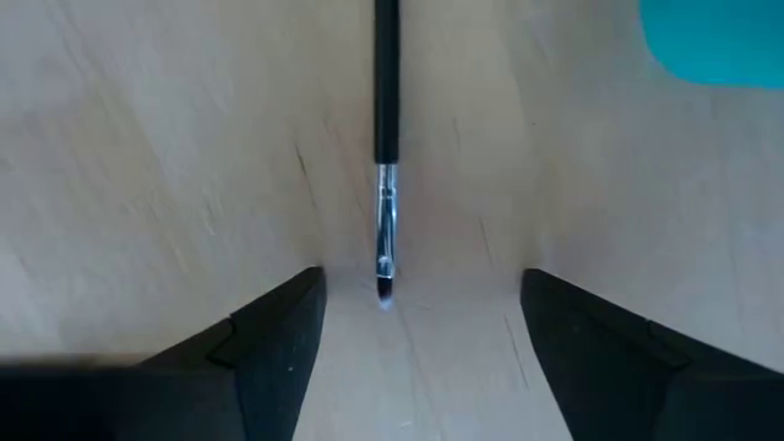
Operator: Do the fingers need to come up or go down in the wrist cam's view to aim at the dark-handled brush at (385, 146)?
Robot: up
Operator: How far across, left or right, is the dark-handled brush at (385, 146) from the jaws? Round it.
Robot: 0.01 metres to the left
